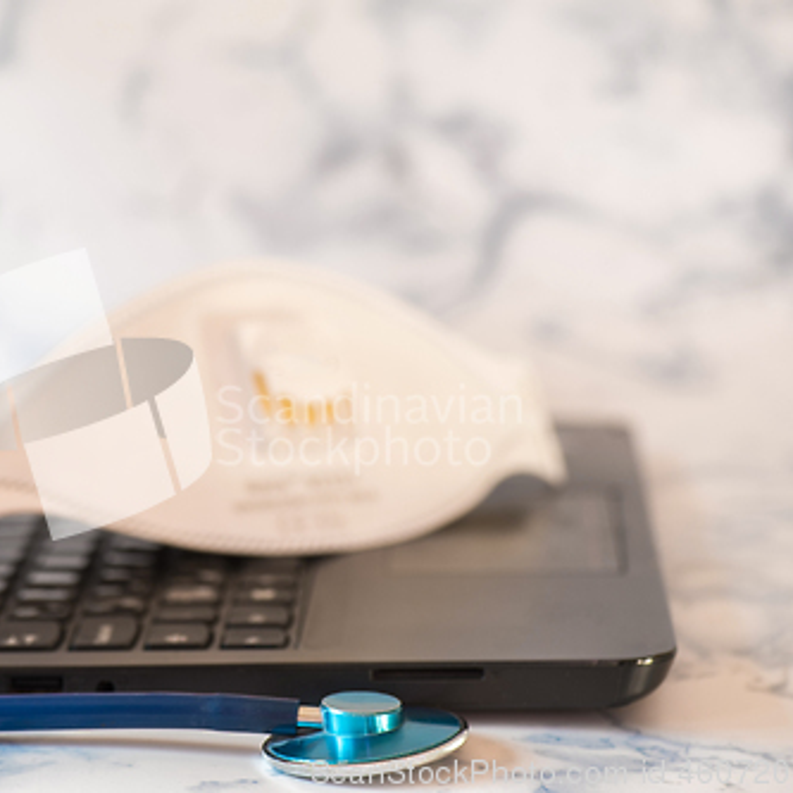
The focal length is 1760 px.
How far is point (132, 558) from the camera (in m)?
0.474
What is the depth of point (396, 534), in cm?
48.3
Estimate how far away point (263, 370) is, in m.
0.487
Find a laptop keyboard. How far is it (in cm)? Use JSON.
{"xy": [86, 598], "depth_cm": 44.9}
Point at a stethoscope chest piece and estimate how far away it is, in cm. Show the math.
Location: (367, 737)
Endpoints: (263, 751), (467, 727)
Span in pixels = √((467 - 263)² + (751 - 727)²) = 205 px
Actual span ≈ 4.5 cm
Depth = focal length × actual span / span in pixels = 1760 × 4.5 / 205 = 38.6 cm
